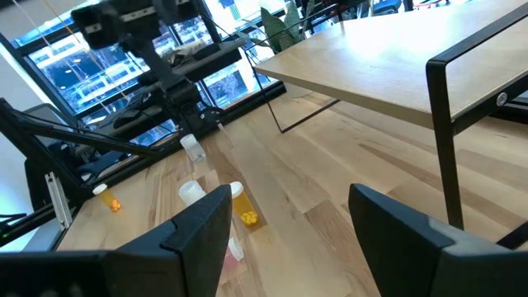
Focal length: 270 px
Q: If we only count the gripper's forward direction, how far is the yellow bottle at (242, 205) from the fingertips? Roughly is fine. Spell it out.
A: twenty centimetres
Q: Tell me the sideways distance I'd have to cover to line up with the yellow bottle at (242, 205). Roughly is fine. Spell it out.
A: left: four centimetres
